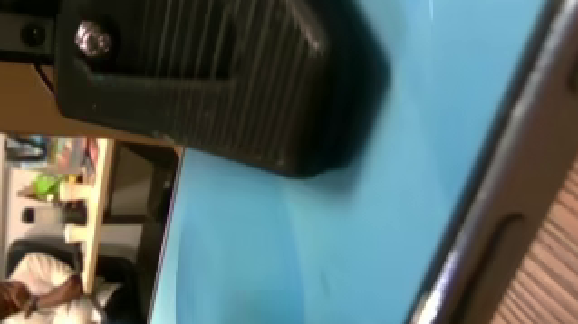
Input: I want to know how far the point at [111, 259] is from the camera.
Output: 2571 mm
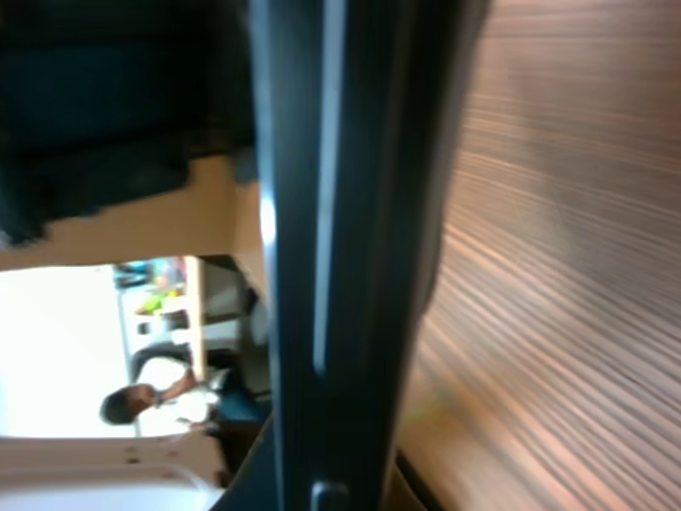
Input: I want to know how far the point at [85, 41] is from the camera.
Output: 120 mm
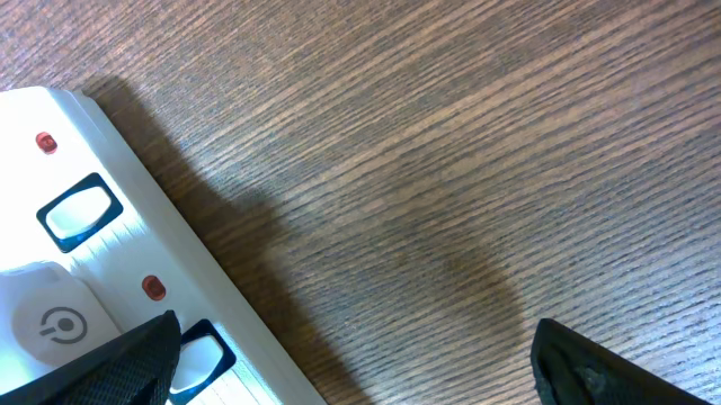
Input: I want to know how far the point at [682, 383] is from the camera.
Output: 96 mm
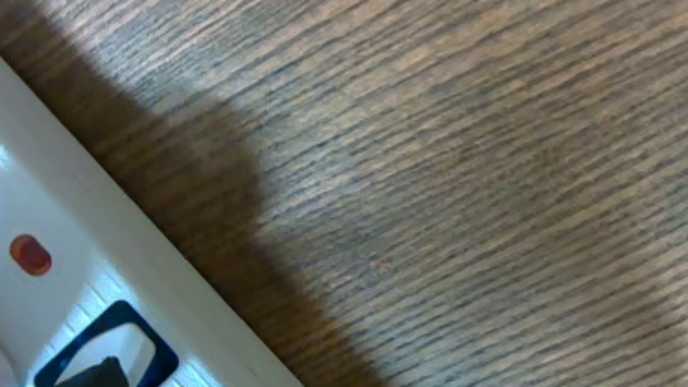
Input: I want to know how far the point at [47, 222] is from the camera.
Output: 112 mm
